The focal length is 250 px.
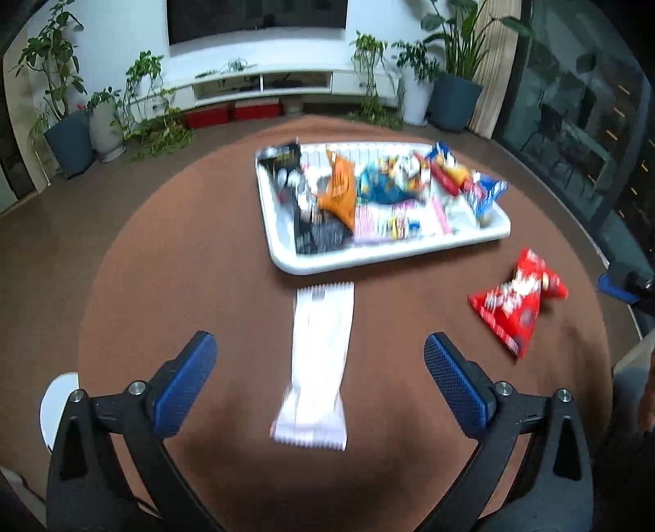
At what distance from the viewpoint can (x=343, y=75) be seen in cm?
138.8

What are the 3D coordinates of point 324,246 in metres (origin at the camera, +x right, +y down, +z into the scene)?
(0.004, -0.016, 0.208)

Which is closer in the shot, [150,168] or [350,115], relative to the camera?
[150,168]

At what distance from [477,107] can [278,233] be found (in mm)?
2605

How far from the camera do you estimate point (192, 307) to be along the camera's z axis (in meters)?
0.175

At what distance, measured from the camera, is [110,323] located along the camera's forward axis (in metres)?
0.154

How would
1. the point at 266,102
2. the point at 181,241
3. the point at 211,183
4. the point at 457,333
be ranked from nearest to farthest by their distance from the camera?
the point at 457,333, the point at 181,241, the point at 211,183, the point at 266,102

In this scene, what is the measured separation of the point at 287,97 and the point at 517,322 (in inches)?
77.22

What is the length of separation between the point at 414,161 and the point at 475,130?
248.1 centimetres

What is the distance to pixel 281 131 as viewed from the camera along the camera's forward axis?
14.95 inches

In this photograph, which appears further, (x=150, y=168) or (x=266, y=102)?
(x=266, y=102)

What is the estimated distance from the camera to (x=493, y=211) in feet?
0.799

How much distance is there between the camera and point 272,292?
195 millimetres

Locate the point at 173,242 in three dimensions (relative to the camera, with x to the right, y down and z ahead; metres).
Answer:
(-0.140, -0.022, 0.215)

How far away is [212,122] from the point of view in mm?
1554

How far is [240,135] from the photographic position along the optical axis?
4.734 feet

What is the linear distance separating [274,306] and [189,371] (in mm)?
112

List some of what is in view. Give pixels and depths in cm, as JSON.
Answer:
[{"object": "long white packet", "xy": [321, 360], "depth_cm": 16.2}, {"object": "white tray", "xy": [471, 242], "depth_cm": 22.3}, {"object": "red snack bag", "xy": [518, 296], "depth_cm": 16.6}, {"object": "brown table", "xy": [204, 254], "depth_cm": 21.0}]
